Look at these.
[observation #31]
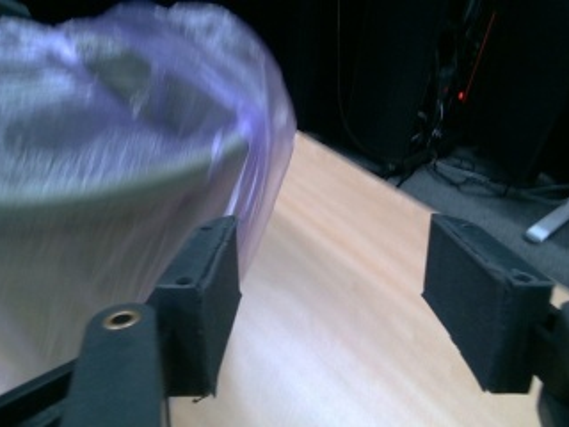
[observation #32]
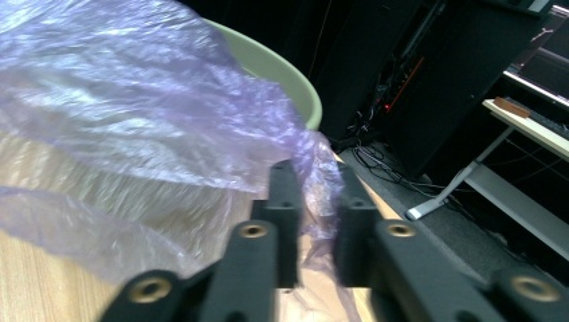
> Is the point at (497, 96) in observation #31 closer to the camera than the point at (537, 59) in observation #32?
no
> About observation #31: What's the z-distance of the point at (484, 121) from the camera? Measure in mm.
1809 millimeters
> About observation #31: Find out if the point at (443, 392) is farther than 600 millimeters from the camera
no
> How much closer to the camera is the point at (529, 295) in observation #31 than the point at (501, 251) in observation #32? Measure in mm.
1685 millimeters
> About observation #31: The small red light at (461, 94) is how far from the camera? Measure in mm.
1888 millimeters
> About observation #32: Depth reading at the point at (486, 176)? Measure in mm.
1701 millimeters
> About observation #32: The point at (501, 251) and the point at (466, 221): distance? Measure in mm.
239 millimeters
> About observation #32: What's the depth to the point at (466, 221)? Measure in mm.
1863 millimeters
